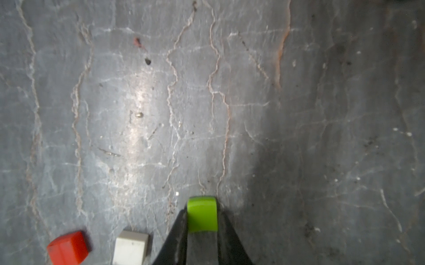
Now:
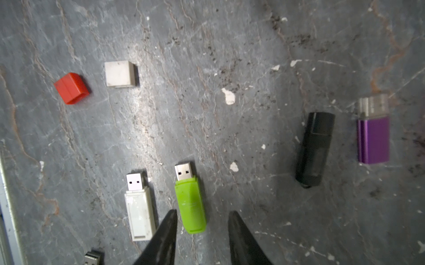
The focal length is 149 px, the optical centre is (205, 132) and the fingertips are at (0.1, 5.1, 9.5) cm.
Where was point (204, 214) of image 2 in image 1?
out of view
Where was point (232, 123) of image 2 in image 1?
out of view
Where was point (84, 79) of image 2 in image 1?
[86, 237]
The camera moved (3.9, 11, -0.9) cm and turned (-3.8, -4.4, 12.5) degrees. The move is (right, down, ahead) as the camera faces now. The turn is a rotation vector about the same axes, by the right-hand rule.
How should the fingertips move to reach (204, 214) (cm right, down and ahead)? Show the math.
Same point in image 1: out of view, so can't triangulate
Depth by eye ≈ 12.1 cm
Right of the camera ≈ -0.1 cm
Down from the camera ≈ 6.2 cm
Offset = (right, down, depth) - fingertips = (-0.1, 6.2, 12.1) - (0.1, 5.1, 9.5) = (-0.2, 1.1, 2.6) cm
If I closed now, would that point be between the fingertips? no
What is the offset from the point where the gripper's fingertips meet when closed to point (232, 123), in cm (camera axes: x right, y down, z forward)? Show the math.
Same point in image 1: out of view, so can't triangulate
Depth by eye ≈ 11.6 cm
Right of the camera = (x - centre x) · depth / focal length = (232 - 205) · 11.6 / 149 = 2.1 cm
Down from the camera = (y - centre y) · depth / focal length = (123 - 132) · 11.6 / 149 = -0.7 cm
Offset = (right, down, depth) - fingertips = (2.1, -0.7, 11.6) - (0.1, 5.1, 9.5) = (2.0, -5.8, 2.1) cm
If I closed now, would that point be between the fingertips? no
